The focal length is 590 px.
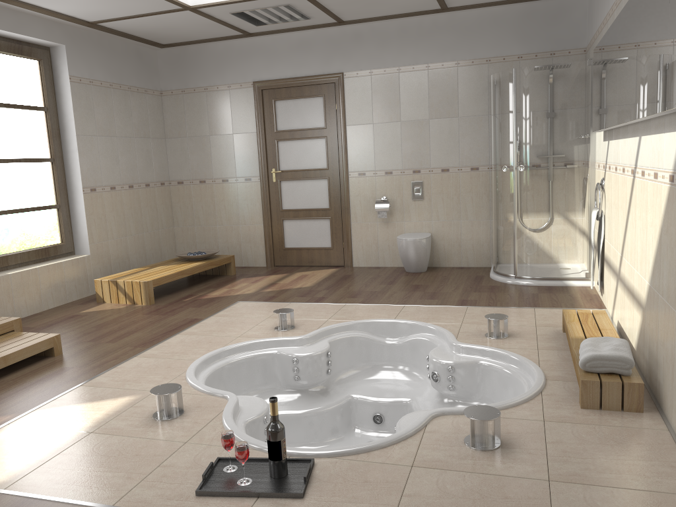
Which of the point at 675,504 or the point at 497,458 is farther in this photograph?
the point at 497,458

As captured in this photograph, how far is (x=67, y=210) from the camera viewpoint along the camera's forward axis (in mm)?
5761

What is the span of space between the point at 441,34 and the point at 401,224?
78.7 inches

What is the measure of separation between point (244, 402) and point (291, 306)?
73.8 inches

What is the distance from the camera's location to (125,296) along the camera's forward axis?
211 inches

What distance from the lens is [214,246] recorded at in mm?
7125

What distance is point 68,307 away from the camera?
5.33m

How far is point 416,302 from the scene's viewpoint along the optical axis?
191 inches

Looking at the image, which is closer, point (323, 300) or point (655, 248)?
point (655, 248)

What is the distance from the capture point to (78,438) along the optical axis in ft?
8.75

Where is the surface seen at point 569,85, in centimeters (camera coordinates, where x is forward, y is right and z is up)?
(490, 194, 141)

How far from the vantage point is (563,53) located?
5.66 m

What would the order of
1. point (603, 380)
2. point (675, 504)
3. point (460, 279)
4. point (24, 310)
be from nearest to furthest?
1. point (675, 504)
2. point (603, 380)
3. point (24, 310)
4. point (460, 279)

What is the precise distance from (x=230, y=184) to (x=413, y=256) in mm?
2412

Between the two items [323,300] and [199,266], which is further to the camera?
[199,266]

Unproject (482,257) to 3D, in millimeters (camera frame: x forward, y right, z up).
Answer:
(6200, 1535, -38)

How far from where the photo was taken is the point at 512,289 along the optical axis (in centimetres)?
512

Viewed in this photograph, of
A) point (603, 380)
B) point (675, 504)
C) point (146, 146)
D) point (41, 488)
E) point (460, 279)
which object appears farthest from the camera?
point (146, 146)

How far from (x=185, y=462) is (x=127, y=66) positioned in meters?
5.24

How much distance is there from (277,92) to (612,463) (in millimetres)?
5378

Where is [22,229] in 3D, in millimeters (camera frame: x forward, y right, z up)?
(5286, -2846, 218)

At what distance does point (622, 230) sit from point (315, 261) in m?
3.75

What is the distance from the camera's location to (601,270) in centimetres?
460
